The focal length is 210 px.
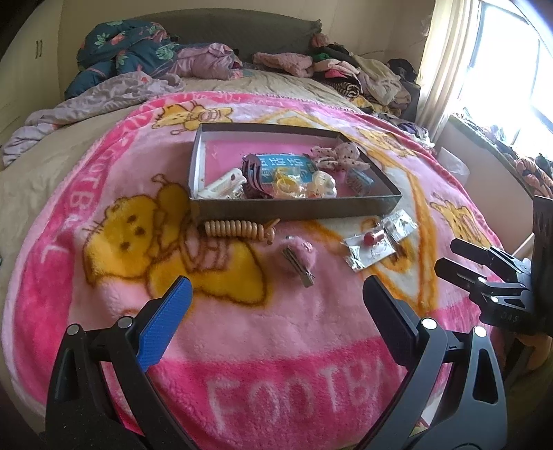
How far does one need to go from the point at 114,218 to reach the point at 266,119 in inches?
16.56

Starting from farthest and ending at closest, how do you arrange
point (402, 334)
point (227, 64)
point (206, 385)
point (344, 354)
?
1. point (227, 64)
2. point (344, 354)
3. point (206, 385)
4. point (402, 334)

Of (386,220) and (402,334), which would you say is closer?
(402,334)

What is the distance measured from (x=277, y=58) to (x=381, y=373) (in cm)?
180.9

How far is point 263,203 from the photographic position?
8.88 inches

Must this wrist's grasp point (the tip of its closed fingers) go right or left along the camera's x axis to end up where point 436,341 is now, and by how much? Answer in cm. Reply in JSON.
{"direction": "right", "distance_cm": 5.8}

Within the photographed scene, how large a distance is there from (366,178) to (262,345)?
0.277 metres

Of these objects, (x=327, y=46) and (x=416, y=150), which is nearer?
(x=416, y=150)

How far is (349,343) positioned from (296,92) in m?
1.056

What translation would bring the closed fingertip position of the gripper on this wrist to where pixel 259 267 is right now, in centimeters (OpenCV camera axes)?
(-1.7, 1.2, 7.9)

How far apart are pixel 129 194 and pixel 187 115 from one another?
1.056ft

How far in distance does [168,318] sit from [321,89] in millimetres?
1360

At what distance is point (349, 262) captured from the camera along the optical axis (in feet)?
0.722

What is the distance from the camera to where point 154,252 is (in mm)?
190

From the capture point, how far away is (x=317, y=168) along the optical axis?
0.360 meters

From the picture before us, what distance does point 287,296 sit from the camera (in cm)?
19.5

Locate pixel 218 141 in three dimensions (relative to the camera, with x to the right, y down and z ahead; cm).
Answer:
(-10.9, -14.9, 37.5)

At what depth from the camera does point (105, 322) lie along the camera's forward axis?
128mm

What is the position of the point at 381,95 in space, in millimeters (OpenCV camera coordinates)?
(875, -1045, 1392)

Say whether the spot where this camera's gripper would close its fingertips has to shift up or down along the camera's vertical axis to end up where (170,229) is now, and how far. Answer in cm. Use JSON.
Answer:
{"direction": "up", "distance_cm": 2.5}

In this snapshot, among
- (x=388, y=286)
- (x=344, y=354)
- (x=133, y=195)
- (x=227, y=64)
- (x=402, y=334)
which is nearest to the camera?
(x=402, y=334)

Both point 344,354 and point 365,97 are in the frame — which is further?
point 365,97

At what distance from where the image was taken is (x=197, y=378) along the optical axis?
0.127 meters

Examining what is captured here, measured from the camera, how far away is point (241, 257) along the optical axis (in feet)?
0.699

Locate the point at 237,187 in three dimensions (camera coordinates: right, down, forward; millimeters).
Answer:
(-45, -39, 246)

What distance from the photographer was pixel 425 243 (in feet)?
0.917

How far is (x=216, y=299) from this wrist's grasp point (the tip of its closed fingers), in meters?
0.079
